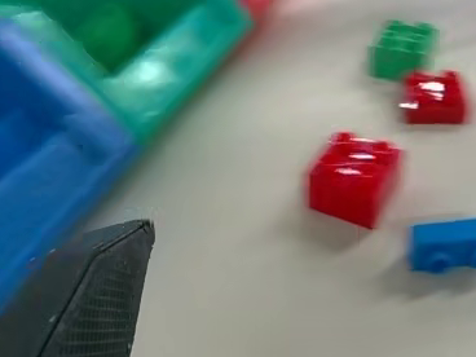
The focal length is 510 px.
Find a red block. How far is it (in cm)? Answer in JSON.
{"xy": [355, 175], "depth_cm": 20.1}
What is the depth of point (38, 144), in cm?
19.4
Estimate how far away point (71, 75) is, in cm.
19.4
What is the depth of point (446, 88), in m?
0.256
